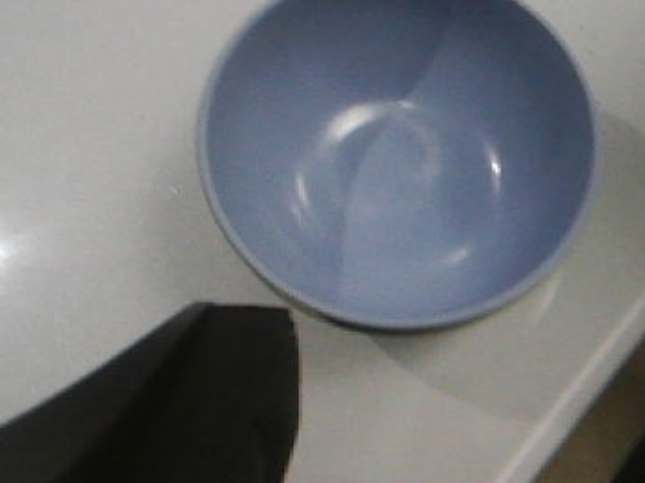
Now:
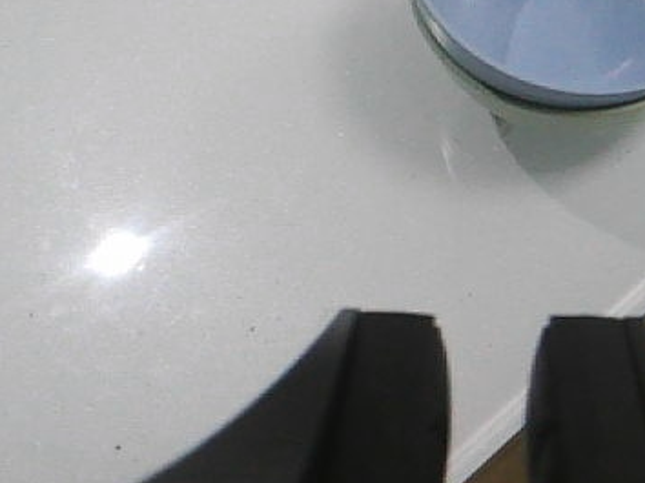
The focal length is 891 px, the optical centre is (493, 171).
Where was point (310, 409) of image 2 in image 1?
on the gripper
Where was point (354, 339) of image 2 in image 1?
on the gripper
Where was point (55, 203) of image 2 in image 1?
out of view
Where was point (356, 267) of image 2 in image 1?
out of view
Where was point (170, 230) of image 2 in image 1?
out of view
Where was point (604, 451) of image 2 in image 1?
on the gripper
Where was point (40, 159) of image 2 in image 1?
out of view
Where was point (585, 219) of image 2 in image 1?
[454, 404]
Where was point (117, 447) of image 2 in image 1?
out of view
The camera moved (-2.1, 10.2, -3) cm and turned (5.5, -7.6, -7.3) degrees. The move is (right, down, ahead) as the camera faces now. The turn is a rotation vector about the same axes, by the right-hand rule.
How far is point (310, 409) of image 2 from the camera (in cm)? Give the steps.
In image 1: it moves with the camera, so can't triangulate
Estimated depth ~ 8.8 cm
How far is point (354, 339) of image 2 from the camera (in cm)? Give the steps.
In image 1: it moves with the camera, so can't triangulate
Estimated depth ~ 10.4 cm
